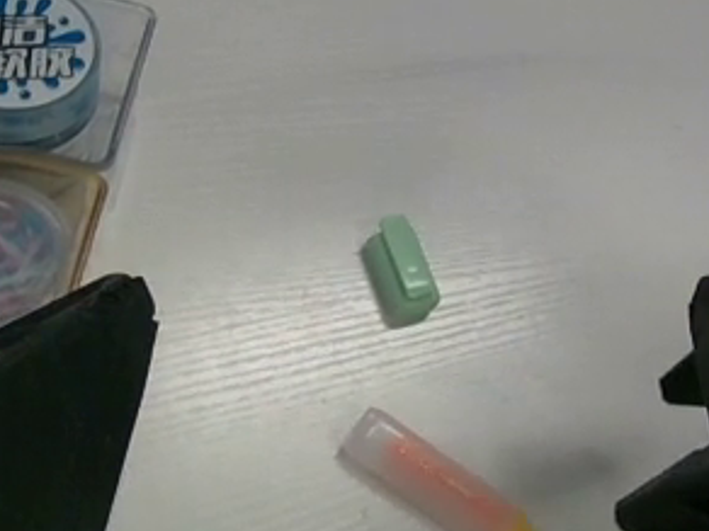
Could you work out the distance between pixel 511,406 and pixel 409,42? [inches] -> 7.8
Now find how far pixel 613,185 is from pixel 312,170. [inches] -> 6.5
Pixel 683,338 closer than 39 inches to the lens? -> yes
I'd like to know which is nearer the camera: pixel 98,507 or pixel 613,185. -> pixel 98,507
